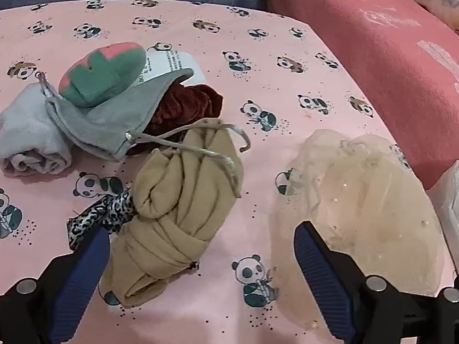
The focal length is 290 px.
Prompt: Seen through the back of a slide of this image, which side holds the grey pouch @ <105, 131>, left or right?
A. right B. left
Response: A. right

Prompt: If this photo were flipped top-to-bottom, on which side of centre would the grey pouch be: right or left?
A. left B. right
Response: A. left

Prompt: Suppose the lens faces north horizontally: is the grey cloth @ <31, 145> more to the east or west of the image centre?
A. west B. east
Response: A. west

Prompt: For someone behind the camera facing the same way, is the grey cloth @ <31, 145> on their right-hand side?
A. no B. yes
Response: A. no

